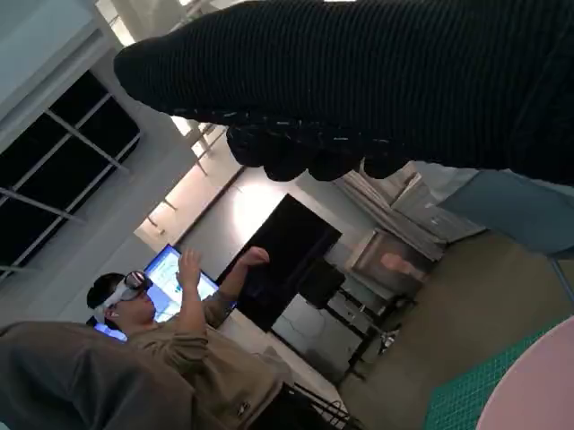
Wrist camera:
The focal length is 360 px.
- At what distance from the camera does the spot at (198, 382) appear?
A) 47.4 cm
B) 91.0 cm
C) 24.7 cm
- B)
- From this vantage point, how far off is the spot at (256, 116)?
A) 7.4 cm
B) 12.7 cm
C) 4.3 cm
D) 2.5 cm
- A)
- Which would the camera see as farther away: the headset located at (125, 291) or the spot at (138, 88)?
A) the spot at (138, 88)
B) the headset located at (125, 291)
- B)
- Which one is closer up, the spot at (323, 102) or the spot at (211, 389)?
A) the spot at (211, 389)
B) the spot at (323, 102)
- B)
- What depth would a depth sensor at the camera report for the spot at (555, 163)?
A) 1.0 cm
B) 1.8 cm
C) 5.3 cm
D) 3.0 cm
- C)
